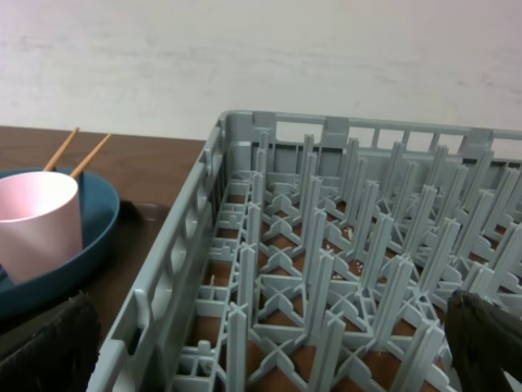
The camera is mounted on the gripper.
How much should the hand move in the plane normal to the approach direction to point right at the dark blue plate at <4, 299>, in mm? You'd move 186 mm left and 101 mm down.
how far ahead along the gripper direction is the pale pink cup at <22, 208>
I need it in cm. The pale pink cup at <22, 208>: 19.7 cm.
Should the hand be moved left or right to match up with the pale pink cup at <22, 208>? Looks like left.
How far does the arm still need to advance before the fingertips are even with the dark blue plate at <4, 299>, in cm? Roughly 12.3 cm.
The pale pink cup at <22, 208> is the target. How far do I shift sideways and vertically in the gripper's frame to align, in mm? It's 211 mm left and 66 mm down in the gripper's frame.
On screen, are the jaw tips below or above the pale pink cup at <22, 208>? The jaw tips appear below the pale pink cup at <22, 208> in the shot.
